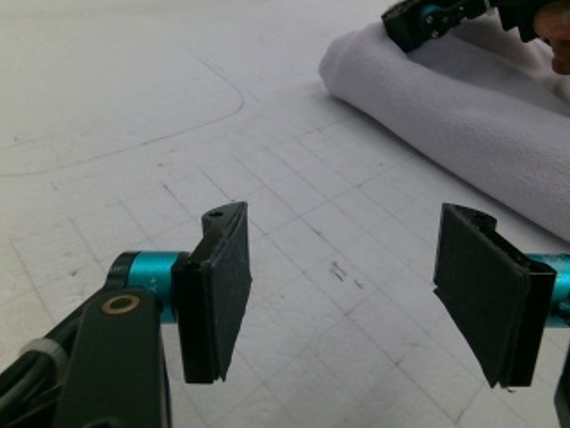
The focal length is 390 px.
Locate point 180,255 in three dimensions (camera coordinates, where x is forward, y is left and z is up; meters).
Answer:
(0.080, 0.021, -0.009)

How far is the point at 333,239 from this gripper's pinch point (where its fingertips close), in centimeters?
5.5

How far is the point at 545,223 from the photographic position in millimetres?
190

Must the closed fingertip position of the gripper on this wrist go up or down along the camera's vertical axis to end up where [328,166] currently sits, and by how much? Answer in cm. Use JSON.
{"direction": "up", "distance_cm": 3.2}

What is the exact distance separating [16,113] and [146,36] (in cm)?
12.0

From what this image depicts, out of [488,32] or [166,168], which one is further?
[488,32]

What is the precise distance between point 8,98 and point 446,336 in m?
0.234

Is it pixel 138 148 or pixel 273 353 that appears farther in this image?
pixel 138 148

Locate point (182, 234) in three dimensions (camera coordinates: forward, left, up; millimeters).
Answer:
(157, 41, -8)

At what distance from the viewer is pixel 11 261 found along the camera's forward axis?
137mm

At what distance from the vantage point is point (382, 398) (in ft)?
0.399

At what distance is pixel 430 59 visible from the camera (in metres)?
0.232

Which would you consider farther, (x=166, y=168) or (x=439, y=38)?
(x=439, y=38)

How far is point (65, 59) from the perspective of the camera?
240mm

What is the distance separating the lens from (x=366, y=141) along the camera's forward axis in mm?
229

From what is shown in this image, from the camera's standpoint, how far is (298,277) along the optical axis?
15.1 centimetres

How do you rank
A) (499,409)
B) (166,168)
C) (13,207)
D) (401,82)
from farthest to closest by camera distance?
1. (401,82)
2. (166,168)
3. (13,207)
4. (499,409)

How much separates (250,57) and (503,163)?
187 millimetres

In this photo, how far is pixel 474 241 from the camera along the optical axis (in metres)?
0.084

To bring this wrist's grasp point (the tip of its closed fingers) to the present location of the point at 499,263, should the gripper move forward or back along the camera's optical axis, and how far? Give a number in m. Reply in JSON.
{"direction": "back", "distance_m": 0.039}

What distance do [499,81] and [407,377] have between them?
182 millimetres

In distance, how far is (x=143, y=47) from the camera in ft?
0.879

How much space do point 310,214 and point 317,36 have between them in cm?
22.7

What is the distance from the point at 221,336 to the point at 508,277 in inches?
2.21

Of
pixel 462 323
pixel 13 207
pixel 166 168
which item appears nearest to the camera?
pixel 462 323

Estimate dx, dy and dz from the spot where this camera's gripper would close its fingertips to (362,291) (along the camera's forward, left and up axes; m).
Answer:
(0.038, -0.014, -0.023)

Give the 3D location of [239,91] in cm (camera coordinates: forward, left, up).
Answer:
(24.6, 2.8, 7.7)
